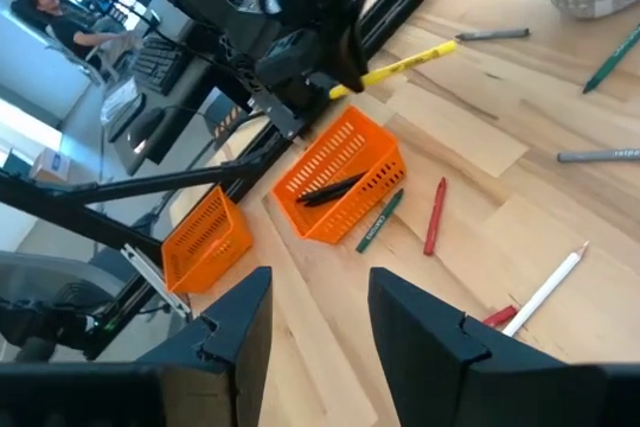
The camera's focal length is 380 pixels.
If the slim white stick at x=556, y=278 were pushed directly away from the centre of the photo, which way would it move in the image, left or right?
right

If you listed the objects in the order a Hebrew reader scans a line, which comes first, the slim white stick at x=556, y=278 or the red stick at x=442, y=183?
the slim white stick

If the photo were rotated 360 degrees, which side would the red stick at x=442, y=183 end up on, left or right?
right

